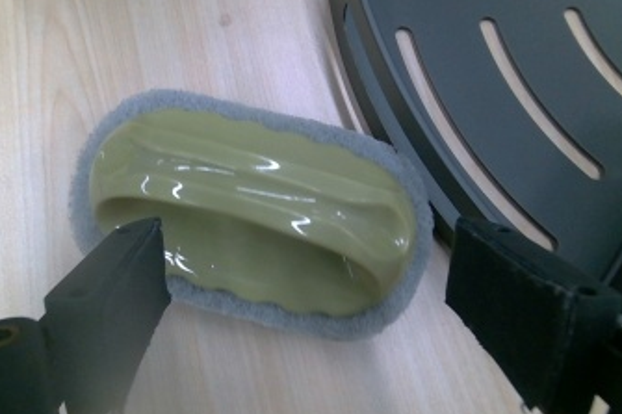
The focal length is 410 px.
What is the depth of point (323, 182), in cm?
12.7
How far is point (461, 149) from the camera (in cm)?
17.8
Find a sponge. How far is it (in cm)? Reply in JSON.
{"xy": [286, 199], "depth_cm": 12.6}
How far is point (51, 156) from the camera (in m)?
0.18
